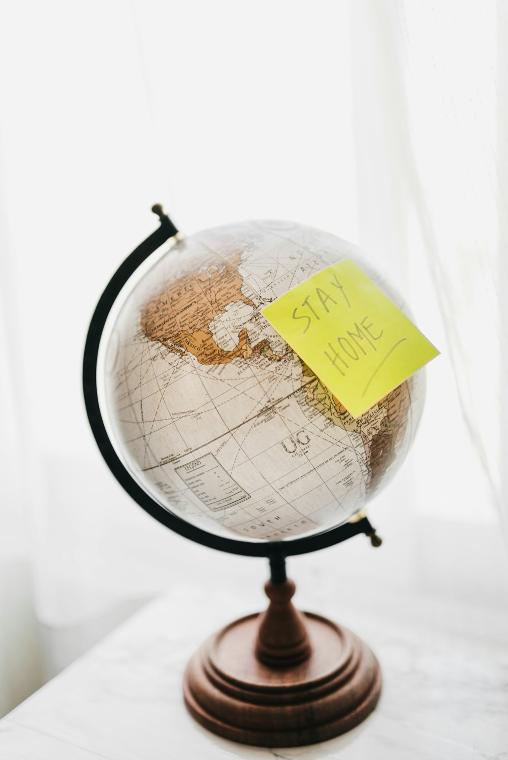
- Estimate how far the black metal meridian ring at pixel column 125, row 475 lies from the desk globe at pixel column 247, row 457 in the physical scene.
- 10.6 cm
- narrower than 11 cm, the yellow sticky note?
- yes
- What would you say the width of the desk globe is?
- 16.8 cm
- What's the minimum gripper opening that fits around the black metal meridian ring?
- 15.2 cm
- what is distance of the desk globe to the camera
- 51.0 cm
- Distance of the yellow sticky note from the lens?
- 51.1 cm
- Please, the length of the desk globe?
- 30.9 cm
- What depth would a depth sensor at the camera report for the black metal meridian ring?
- 58.4 cm
